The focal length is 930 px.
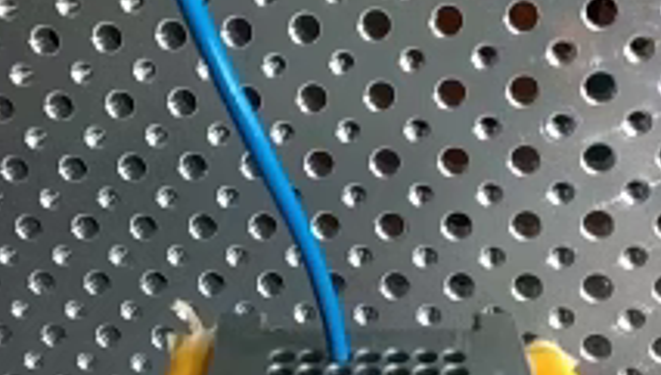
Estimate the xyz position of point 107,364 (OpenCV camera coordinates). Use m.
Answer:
(-0.077, 0.061, 0.323)

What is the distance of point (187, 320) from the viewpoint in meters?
0.307

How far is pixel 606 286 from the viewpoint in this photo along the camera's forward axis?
27.6 cm

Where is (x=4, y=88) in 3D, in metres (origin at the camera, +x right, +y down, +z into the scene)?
(-0.100, -0.030, 0.294)

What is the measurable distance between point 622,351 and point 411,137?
92 mm

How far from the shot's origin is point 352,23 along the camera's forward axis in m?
0.263

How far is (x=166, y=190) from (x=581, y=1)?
138 mm

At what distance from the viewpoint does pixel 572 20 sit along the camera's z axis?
25.0cm

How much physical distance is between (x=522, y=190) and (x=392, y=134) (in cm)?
4.1

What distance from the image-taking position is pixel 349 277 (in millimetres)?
291

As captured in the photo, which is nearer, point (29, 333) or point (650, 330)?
point (650, 330)

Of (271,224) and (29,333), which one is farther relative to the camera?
(29,333)

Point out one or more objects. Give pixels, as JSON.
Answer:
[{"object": "blue cable", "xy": [221, 85]}]

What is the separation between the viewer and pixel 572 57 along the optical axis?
0.835 feet

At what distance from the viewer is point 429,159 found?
0.893 ft

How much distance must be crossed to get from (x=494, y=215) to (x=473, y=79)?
0.135 ft

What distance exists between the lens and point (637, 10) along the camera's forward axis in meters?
0.246
